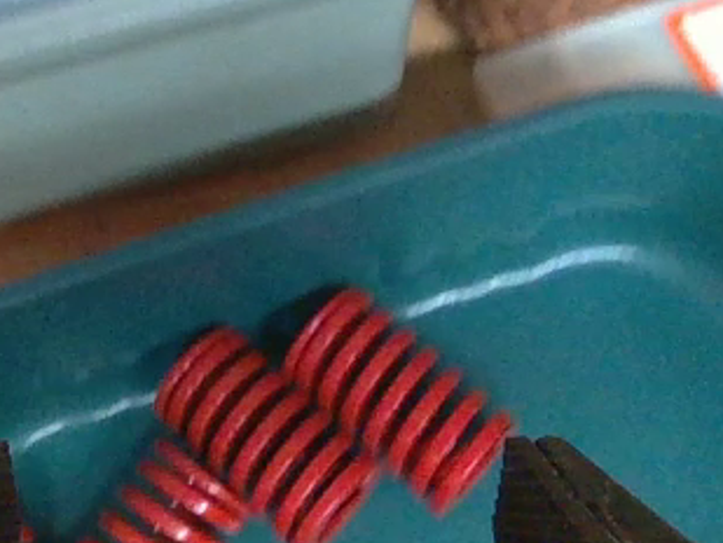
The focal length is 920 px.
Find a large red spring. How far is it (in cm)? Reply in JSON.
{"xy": [361, 363], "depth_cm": 22.2}
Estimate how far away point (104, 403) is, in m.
0.25
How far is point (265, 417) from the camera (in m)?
0.22
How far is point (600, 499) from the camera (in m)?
0.07
